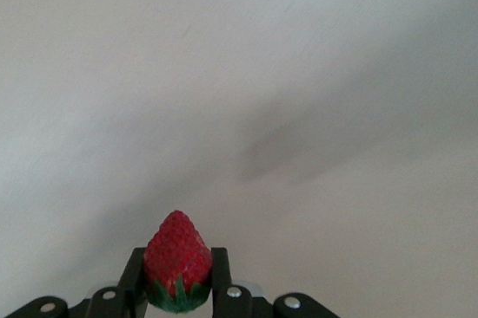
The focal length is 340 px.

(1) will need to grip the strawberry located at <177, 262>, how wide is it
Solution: 2.8 cm
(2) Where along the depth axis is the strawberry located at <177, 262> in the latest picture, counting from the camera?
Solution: 13.0 cm
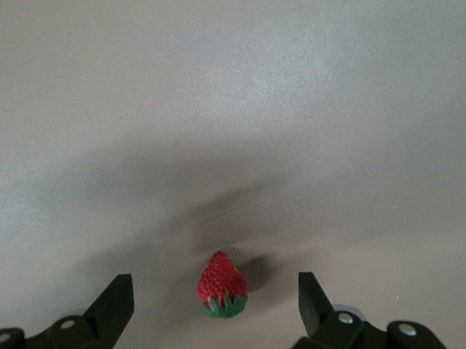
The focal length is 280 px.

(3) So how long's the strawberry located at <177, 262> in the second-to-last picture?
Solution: 4.5 cm
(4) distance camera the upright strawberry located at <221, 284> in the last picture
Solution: 17.8 cm
